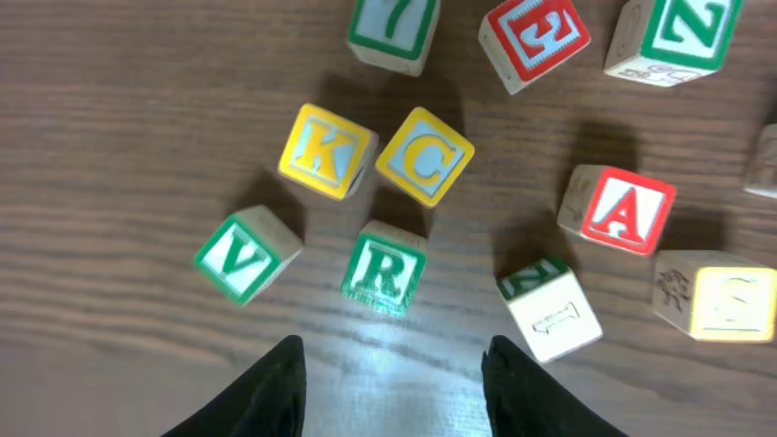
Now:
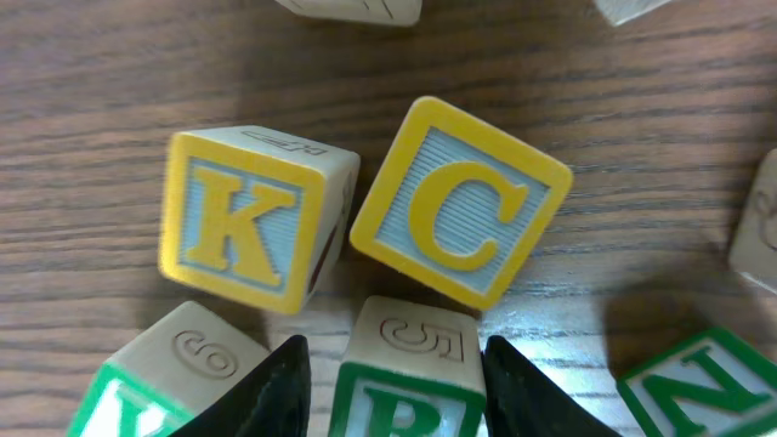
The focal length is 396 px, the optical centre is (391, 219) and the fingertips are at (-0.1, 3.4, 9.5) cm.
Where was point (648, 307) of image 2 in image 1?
[516, 242]
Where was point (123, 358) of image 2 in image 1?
[239, 215]
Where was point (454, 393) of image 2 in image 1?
[412, 252]
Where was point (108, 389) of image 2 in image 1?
[229, 229]
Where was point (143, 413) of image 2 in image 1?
[245, 245]
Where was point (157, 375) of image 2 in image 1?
[255, 227]
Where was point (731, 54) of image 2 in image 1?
[561, 118]
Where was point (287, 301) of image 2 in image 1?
[339, 191]
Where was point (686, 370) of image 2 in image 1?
[528, 270]
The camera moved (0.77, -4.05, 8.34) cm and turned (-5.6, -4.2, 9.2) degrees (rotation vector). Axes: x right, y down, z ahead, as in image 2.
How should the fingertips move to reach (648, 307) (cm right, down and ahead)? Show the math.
Same point in image 1: (516, 242)
Lens distortion: small
Without the rotation = (516, 242) rotated by (5.6, 4.2, -9.2) degrees = (548, 180)
Disparity in y = 180 - 307 = -127 px
Pixels from centre = 180 - 219 = -39 px
Depth = (focal length × move down - pixels from centre × move ahead) / disparity = (396 × (-4.05) - (-39) × 8.34) / (-127) = (-1603.8 - (-325.26)) / (-127) = -1278.54 / (-127) = 10.1 cm
Right of the camera = (x - centre x) × depth / focal length = (648 - 391) × 10.1 / 396 = 6.6 cm
Down from the camera = (y - centre y) × depth / focal length = (307 - 219) × 10.1 / 396 = 2.2 cm
From the fingertips = (right, down, depth) - fingertips = (6.6, 2.2, 10.1) - (-0.1, 3.4, 9.5) = (6.7, -1.2, 0.6) cm
Would closing now pinch that exact spot? no
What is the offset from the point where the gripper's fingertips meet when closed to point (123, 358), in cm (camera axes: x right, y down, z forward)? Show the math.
Same point in image 1: (239, 215)
Lens distortion: small
Without the rotation = (239, 215) rotated by (5.6, 4.2, -9.2) degrees = (269, 198)
Disparity in y = 198 - 358 = -160 px
Pixels from centre = 198 - 219 = -21 px
Depth = (focal length × move down - pixels from centre × move ahead) / disparity = (396 × (-4.05) - (-21) × 8.34) / (-160) = (-1603.8 - (-175.14)) / (-160) = -1428.66 / (-160) = 8.9 cm
Right of the camera = (x - centre x) × depth / focal length = (123 - 391) × 8.9 / 396 = -6.0 cm
Down from the camera = (y - centre y) × depth / focal length = (358 - 219) × 8.9 / 396 = 3.1 cm
From the fingertips = (right, down, depth) - fingertips = (-6.0, 3.1, 8.9) - (-0.1, 3.4, 9.5) = (-5.9, -0.3, -0.6) cm
Would closing now pinch that exact spot? no
